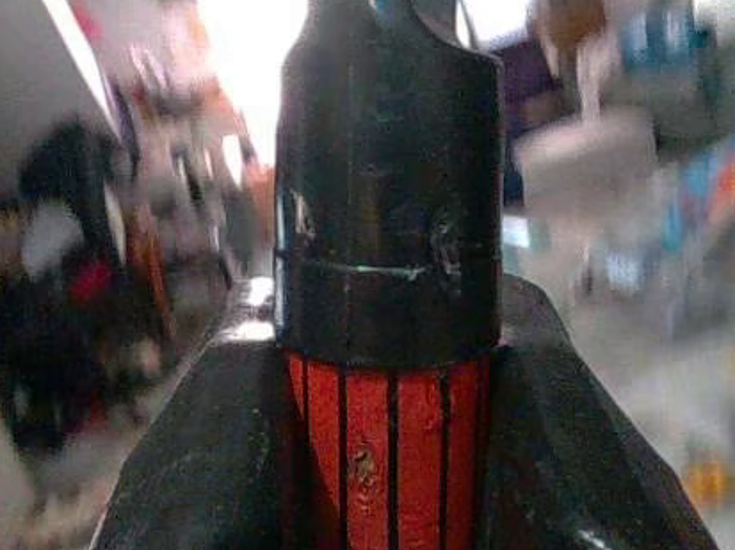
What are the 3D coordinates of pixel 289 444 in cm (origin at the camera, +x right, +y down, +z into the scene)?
(-0.7, 1.5, 6.5)

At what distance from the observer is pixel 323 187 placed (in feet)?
0.223

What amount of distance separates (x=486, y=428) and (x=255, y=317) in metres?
0.026

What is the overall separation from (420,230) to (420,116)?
10mm

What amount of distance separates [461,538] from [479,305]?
0.024 meters

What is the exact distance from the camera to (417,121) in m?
0.066

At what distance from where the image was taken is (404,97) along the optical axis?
6.6 cm

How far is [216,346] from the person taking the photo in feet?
0.236

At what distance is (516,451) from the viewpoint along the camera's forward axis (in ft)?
0.208

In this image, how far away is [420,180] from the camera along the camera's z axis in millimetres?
67

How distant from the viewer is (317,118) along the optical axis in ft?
0.222

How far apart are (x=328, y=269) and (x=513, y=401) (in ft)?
0.068

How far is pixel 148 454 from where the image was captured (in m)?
0.061

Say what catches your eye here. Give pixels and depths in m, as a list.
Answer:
- red handle (385,525): 0.071 m

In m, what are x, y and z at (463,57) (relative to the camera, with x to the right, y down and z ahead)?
(0.009, -0.020, 0.067)
